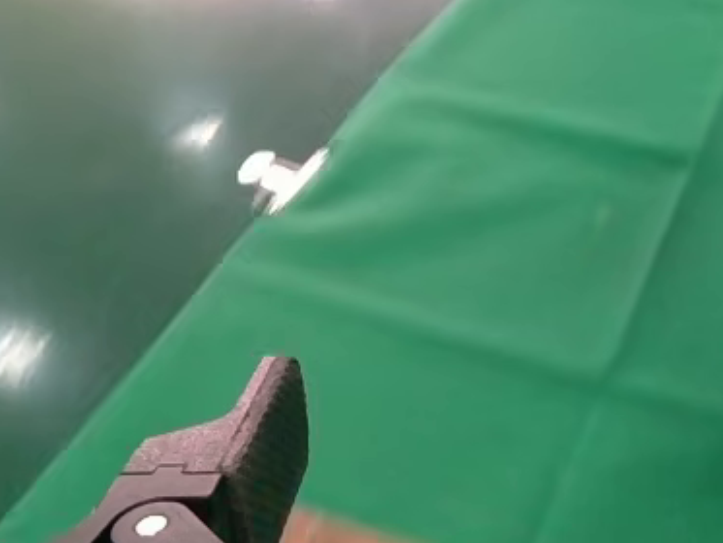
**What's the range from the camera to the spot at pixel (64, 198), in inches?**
31.1 inches

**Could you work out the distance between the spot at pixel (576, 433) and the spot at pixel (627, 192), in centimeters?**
25.2 centimeters

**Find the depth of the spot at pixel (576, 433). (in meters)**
0.564 meters

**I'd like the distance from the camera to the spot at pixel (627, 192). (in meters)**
0.717 meters

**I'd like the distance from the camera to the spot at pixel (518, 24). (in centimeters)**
90.9 centimeters

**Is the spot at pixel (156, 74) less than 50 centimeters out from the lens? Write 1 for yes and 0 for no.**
0

